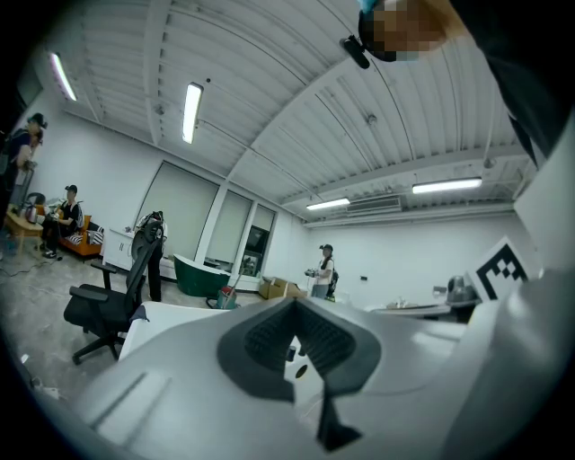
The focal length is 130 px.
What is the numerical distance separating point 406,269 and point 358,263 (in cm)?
115.2

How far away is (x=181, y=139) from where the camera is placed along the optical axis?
1.995 meters

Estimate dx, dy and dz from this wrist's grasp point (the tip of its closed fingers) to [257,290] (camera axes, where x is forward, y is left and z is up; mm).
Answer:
(3432, 892, -1654)

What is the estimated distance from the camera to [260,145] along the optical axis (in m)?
2.067

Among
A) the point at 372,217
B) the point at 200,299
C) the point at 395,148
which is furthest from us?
the point at 372,217

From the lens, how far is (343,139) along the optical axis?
1.649m

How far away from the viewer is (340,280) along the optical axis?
340.5cm

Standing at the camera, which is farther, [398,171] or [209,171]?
[209,171]

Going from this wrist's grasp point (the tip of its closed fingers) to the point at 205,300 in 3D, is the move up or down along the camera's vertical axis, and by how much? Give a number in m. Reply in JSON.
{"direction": "down", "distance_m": 1.268}

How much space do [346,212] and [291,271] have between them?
2.448 metres

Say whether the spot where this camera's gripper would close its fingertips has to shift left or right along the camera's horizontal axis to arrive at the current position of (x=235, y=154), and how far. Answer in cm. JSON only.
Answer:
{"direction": "left", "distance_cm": 106.9}

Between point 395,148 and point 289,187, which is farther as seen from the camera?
point 289,187

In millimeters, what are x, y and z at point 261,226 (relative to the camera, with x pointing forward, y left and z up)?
(3901, 794, 84)

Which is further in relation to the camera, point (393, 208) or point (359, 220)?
point (359, 220)

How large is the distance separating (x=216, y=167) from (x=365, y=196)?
11.248ft

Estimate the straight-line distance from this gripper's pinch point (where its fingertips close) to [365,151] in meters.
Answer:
2.314

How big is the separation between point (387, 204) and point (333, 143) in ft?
5.582

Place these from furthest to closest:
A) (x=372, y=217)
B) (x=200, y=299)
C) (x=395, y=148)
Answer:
(x=372, y=217), (x=200, y=299), (x=395, y=148)

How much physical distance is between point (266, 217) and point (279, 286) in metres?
2.027

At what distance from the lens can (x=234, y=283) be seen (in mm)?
3208

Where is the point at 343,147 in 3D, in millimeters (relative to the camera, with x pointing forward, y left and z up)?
(1788, -827, 1245)

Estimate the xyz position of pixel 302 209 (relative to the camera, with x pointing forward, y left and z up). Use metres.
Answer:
(4.263, -0.423, 0.637)

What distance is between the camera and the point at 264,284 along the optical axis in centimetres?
328.6

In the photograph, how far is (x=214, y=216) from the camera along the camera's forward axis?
3.008 m

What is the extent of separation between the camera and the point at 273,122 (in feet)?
4.712

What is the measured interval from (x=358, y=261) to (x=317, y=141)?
2.928m

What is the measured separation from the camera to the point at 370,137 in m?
1.453
